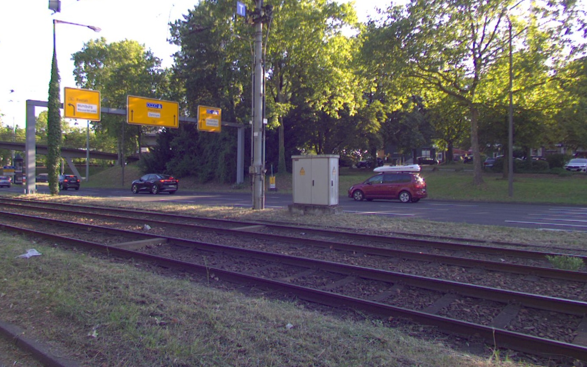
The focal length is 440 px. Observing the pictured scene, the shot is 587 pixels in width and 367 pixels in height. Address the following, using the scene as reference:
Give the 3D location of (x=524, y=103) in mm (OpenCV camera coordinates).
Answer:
(15656, -5370, 31620)

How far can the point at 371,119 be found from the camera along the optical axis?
150ft

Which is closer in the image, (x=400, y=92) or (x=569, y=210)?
(x=569, y=210)

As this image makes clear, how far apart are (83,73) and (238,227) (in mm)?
61018

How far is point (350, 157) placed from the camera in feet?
138

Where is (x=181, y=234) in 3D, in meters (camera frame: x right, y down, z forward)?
(-2.89, 1.28, 11.11)

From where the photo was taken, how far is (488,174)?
155 ft

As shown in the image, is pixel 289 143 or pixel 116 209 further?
pixel 289 143

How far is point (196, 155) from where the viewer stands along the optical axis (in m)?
46.6

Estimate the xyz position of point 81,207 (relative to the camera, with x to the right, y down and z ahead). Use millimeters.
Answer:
(-9688, 1054, 19335)

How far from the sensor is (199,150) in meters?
51.1

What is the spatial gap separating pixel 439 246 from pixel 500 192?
68.5ft

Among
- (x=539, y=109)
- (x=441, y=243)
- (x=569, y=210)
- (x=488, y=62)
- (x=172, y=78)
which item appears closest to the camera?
(x=441, y=243)

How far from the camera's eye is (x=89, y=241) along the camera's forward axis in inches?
374

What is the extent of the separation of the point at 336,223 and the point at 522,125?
1258 inches

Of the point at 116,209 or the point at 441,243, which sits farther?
the point at 116,209

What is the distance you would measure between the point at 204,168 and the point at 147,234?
118ft

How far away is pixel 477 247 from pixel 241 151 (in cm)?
3227

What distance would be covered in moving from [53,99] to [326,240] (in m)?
20.3

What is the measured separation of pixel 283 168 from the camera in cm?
4045

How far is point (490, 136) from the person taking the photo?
37.1 metres

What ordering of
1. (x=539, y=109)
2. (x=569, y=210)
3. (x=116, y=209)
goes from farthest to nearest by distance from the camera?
(x=539, y=109), (x=569, y=210), (x=116, y=209)

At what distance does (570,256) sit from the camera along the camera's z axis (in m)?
7.29
